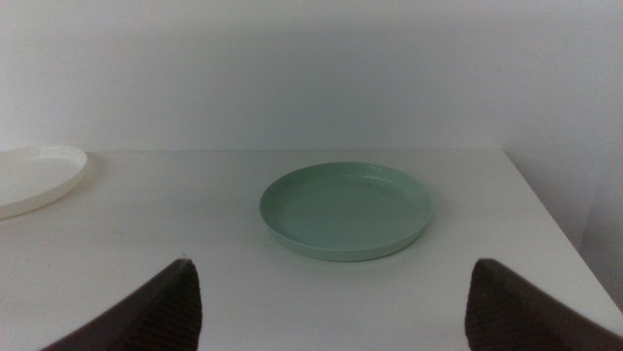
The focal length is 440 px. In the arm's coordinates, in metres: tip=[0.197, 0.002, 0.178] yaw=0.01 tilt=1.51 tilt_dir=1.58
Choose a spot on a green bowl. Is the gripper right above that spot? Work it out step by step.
Green bowl: pixel (347, 210)
Going straight down, the gripper lands: below the picture
Gap right in the picture ≈ 0.026 m
Gap up in the picture ≈ 0.346 m
Picture right, in the arm's axes = (cos(yaw), sin(yaw)) = (cos(0.01), sin(0.01)) = (1.000, 0.010)
Picture up, in the arm's axes = (-sin(yaw), cos(yaw)) = (-0.010, 1.000)
Move = gap right × picture right + gap up × picture up = 0.026 × (1.000, 0.010) + 0.346 × (-0.010, 1.000) = (0.023, 0.346) m
New position = tip + move = (0.197, 0.002) + (0.023, 0.346) = (0.220, 0.348) m
Length of the move = √(0.023² + 0.346²) = 0.347 m
Lined up (within 0.02 m)? 0.347 ≥ 0.02, so no
